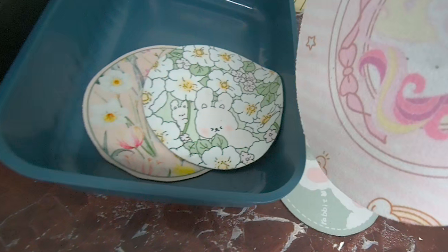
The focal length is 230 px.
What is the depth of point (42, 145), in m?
0.20
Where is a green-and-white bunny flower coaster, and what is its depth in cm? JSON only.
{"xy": [213, 92], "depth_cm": 29.4}
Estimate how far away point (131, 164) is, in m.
0.24
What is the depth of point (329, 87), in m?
0.14
